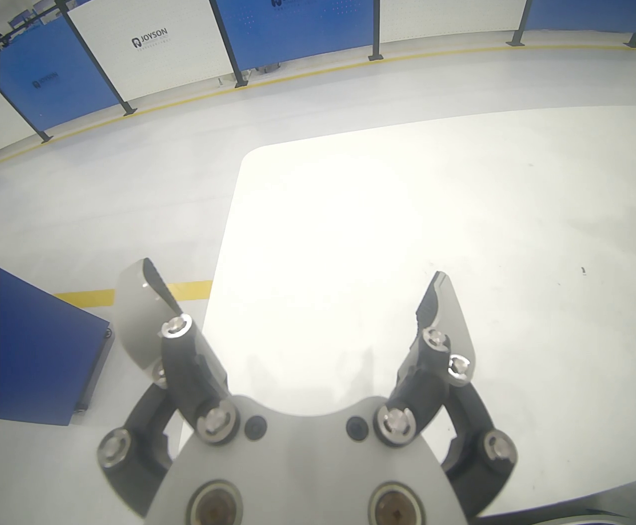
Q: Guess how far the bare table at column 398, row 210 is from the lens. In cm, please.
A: Approximately 37.7 cm
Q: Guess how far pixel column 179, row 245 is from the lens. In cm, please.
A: Approximately 134.1 cm
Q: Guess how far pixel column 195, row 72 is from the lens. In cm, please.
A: Approximately 264.0 cm
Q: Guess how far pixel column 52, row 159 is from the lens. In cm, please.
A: Approximately 246.3 cm
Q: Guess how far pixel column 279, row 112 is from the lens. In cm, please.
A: Approximately 210.9 cm
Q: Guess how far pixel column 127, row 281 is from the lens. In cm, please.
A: Approximately 8.7 cm
